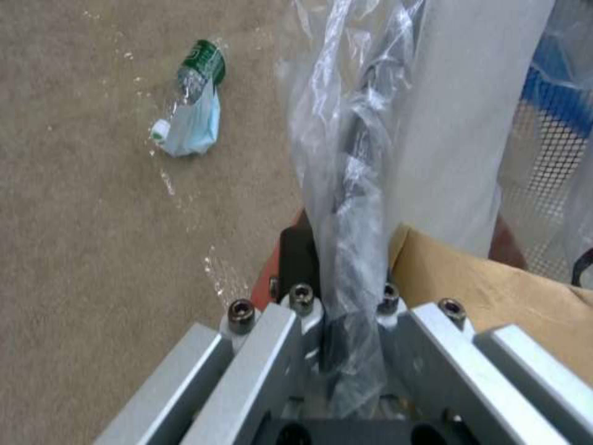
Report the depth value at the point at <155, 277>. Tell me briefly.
The camera is separated from the point at <155, 277> by 15.8 inches.
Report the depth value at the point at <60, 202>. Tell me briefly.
The camera is separated from the point at <60, 202> by 15.5 inches.
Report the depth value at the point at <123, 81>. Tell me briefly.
The camera is separated from the point at <123, 81> by 19.2 inches.
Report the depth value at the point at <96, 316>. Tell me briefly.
The camera is separated from the point at <96, 316> by 14.3 inches.
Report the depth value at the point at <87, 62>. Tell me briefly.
The camera is separated from the point at <87, 62> by 18.8 inches.
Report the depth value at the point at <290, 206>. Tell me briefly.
The camera is separated from the point at <290, 206> by 19.9 inches.
